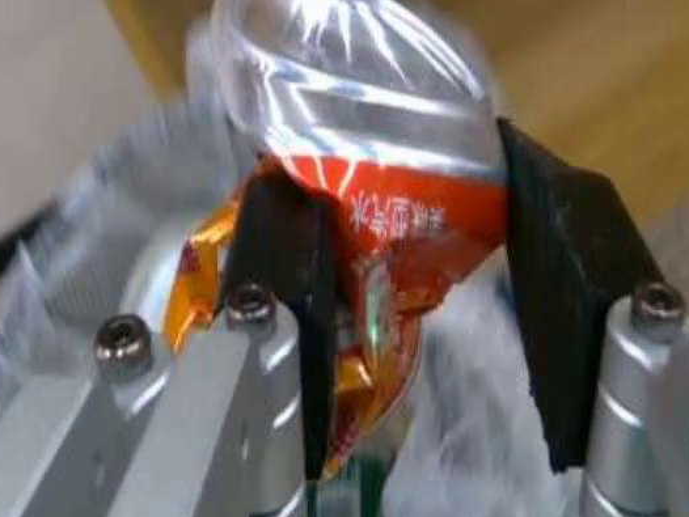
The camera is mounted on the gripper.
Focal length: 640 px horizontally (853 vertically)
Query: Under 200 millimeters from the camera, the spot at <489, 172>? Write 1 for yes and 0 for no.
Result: 1
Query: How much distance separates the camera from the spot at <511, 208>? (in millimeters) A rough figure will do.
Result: Approximately 122 millimeters.
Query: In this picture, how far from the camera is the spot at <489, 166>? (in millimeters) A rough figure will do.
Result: Approximately 121 millimeters.
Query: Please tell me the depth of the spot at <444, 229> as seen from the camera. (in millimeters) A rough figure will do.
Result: Approximately 118 millimeters.
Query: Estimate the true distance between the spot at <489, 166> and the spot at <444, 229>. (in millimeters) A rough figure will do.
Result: Approximately 13 millimeters.
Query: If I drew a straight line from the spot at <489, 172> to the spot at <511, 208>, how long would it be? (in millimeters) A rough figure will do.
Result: Approximately 7 millimeters.
